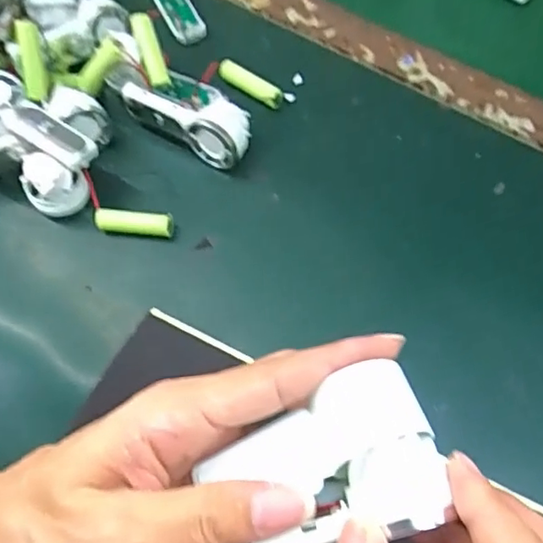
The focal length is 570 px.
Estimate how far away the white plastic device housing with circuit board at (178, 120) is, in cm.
41.6
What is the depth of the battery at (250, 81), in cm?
43.8
